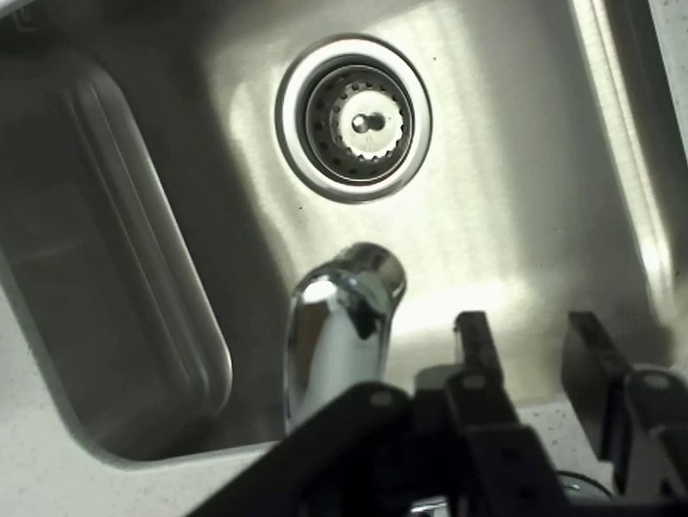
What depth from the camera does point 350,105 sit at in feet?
1.568

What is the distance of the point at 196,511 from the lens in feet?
0.307

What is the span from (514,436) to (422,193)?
0.373 m

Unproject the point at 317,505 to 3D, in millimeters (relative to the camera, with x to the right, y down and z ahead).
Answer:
(-4, 37, 96)

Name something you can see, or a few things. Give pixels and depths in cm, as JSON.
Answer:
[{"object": "spout", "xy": [336, 341], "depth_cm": 16.1}]

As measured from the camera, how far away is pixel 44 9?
0.379 meters

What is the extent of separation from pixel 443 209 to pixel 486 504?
1.259 ft

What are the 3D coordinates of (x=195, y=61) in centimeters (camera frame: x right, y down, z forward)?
(-10.9, -14.5, 49.0)

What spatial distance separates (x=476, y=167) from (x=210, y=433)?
10.79 inches

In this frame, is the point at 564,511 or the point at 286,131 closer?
the point at 564,511

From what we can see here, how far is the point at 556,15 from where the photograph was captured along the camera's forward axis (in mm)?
383

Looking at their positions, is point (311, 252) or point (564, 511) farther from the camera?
point (311, 252)

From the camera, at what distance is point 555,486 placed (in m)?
0.088

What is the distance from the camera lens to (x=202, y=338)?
0.526m

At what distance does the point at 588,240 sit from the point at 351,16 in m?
0.222

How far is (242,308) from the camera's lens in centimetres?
52.5

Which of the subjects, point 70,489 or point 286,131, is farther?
point 286,131

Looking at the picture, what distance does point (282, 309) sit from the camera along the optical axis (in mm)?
523
